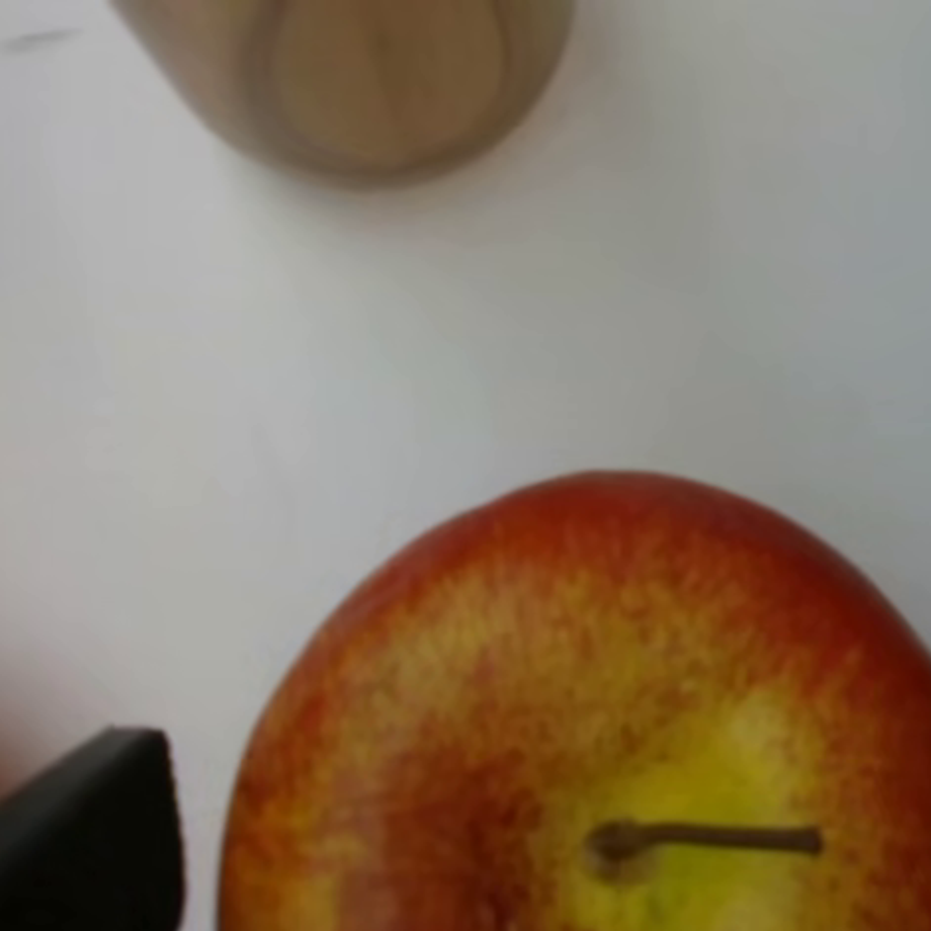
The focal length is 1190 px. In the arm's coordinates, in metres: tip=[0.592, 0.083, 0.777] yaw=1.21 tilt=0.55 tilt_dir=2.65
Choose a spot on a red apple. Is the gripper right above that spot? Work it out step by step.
Red apple: at (611, 734)
Going straight down, the gripper lands at: (663, 787)
Gap right in the image ≈ -0.006 m
Gap up in the image ≈ 0.006 m
Image right, in the arm's axes = (cos(yaw), sin(yaw)) = (cos(1.21), sin(1.21)) = (0.353, 0.936)
Image up, in the arm's axes = (-sin(yaw), cos(yaw)) = (-0.936, 0.353)
Move = gap right × image right + gap up × image up = -0.006 × (0.353, 0.936) + 0.006 × (-0.936, 0.353) = (-0.008, -0.003) m
Goal = tip + move = (0.592, 0.083) + (-0.008, -0.003) = (0.584, 0.080) m
Distance to move = √((-0.008)² + (-0.003)²) = 0.009 m
Lined up (within 0.02 m)? 0.009 < 0.02, so yes
